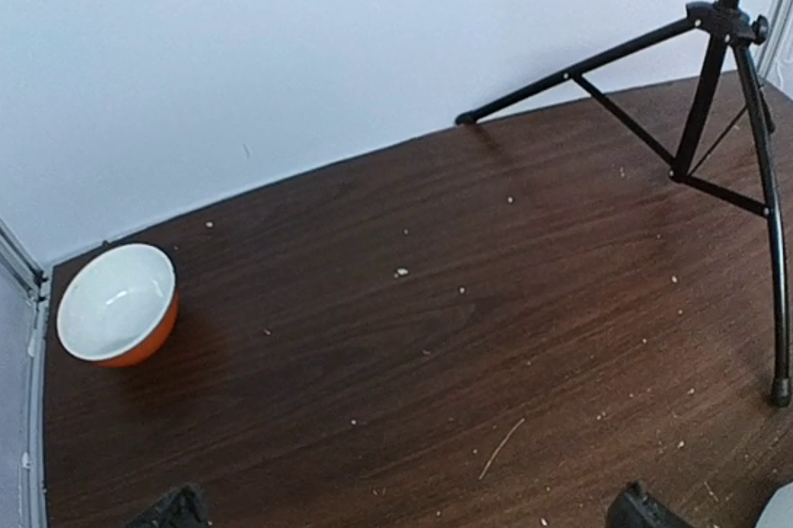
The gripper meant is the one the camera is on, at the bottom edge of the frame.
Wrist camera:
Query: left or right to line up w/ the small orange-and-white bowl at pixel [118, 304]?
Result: The small orange-and-white bowl? left.
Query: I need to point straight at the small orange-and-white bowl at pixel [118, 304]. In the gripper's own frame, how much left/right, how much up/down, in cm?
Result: Shift 26.2 centimeters left and 10.4 centimeters down.
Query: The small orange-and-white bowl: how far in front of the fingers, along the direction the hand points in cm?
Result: About 27.6 centimeters along the axis.
